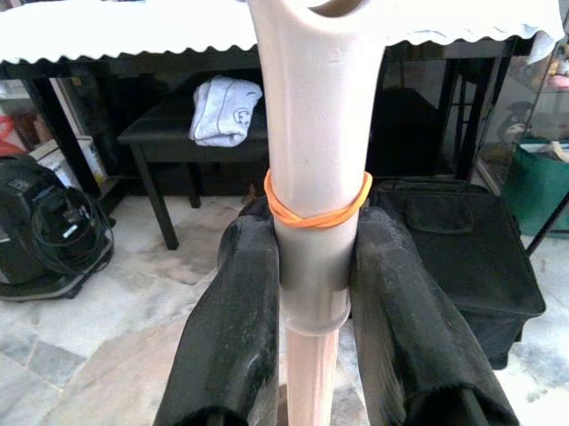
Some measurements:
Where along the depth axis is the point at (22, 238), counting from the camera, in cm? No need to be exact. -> 100 cm.
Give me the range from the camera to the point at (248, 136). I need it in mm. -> 957 mm.
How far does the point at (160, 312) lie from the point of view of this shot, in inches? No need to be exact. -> 42 in.
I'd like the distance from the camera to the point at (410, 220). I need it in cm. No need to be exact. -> 98 cm.
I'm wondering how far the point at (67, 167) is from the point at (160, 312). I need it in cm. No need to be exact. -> 70 cm.
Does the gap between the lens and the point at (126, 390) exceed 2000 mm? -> No.
